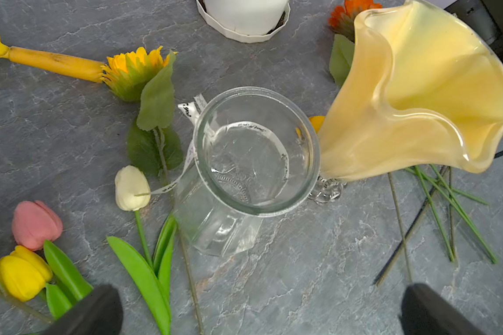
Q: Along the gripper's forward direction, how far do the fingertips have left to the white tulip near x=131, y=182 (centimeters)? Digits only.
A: 19.5
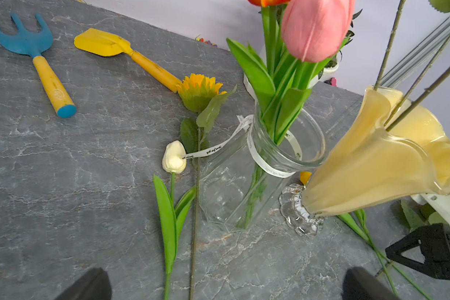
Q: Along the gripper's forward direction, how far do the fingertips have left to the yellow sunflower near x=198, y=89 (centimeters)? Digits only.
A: 35.3
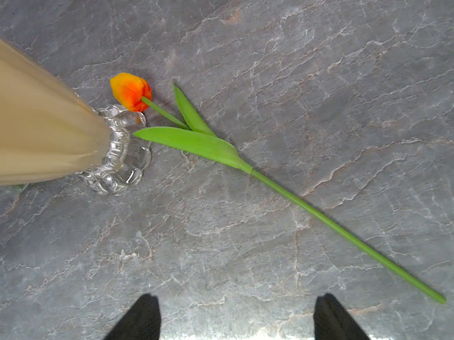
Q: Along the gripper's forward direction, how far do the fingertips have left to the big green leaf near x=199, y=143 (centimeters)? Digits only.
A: 15.5
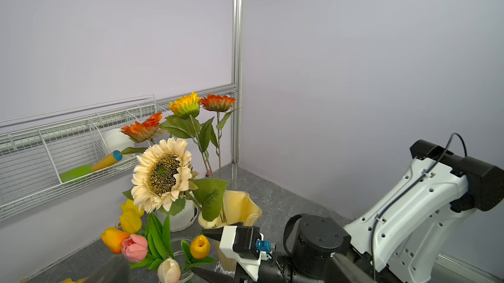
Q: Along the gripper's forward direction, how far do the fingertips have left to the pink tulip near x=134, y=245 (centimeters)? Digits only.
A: 15.9
